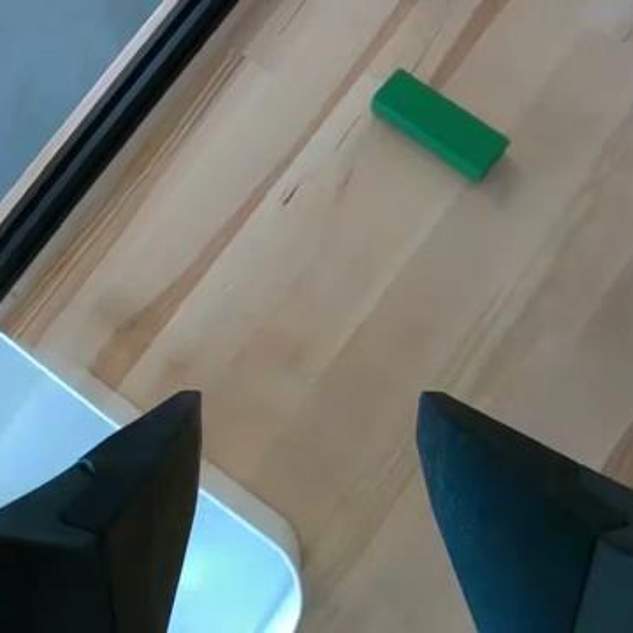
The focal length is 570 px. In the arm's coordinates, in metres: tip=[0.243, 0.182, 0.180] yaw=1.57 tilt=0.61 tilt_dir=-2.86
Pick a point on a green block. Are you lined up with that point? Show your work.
Green block: pixel (417, 111)
Where the gripper would land if lowered vertically: (359, 442)
Gap right in the image ~ 0.039 m
Gap up in the image ~ 0.177 m
Image right, in the arm's axes = (cos(yaw), sin(yaw)) = (cos(1.57), sin(1.57)) = (0.001, 1.000)
Image up, in the arm's axes = (-sin(yaw), cos(yaw)) = (-1.000, 0.001)
Move = gap right * image right + gap up * image up = 0.039 * (0.001, 1.000) + 0.177 * (-1.000, 0.001) = (-0.177, 0.039) m
New position = tip + move = (0.243, 0.182) + (-0.177, 0.039) = (0.066, 0.221) m
Distance to move = sqrt((-0.177)**2 + 0.039**2) = 0.181 m
Lined up (within 0.02 m)? 0.181 >= 0.02, so no
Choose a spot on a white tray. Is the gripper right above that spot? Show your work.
White tray: pixel (23, 424)
Where the gripper would land if lowered vertically: (359, 442)
Gap right in the image ~ -0.191 m
Gap up in the image ~ 0.012 m
Image right, in the arm's axes = (cos(yaw), sin(yaw)) = (cos(1.57), sin(1.57)) = (0.001, 1.000)
Image up, in the arm's axes = (-sin(yaw), cos(yaw)) = (-1.000, 0.001)
Move = gap right * image right + gap up * image up = -0.191 * (0.001, 1.000) + 0.012 * (-1.000, 0.001) = (-0.012, -0.191) m
New position = tip + move = (0.243, 0.182) + (-0.012, -0.191) = (0.231, -0.009) m
Distance to move = sqrt((-0.012)**2 + (-0.191)**2) = 0.191 m
Lined up (within 0.02 m)? 0.191 >= 0.02, so no
